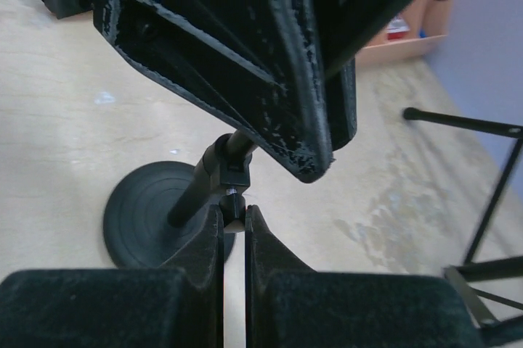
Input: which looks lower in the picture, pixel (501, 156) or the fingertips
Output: the fingertips
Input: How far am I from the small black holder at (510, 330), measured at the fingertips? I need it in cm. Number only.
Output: 18.6
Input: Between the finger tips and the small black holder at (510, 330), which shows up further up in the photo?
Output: the finger tips
